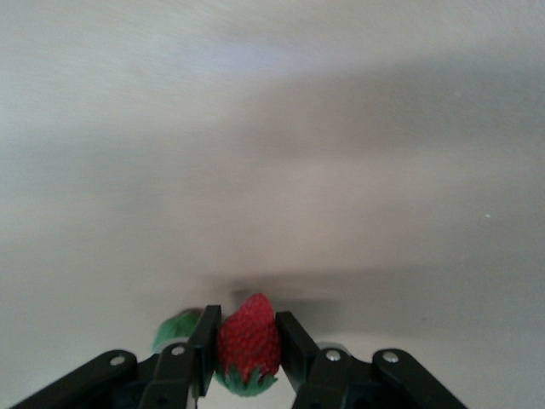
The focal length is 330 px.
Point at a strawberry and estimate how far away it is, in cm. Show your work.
Location: (249, 340)
Edge pixels: (216, 344), (279, 344)
Apparent span = 279 − 216 = 63 px
Actual span ≈ 2.6 cm
Distance from the camera = focal length × actual span ÷ apparent span = 330 × 2.6 ÷ 63 = 13.6 cm
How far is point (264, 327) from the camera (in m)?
0.13
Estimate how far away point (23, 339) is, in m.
0.20
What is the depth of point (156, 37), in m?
0.13
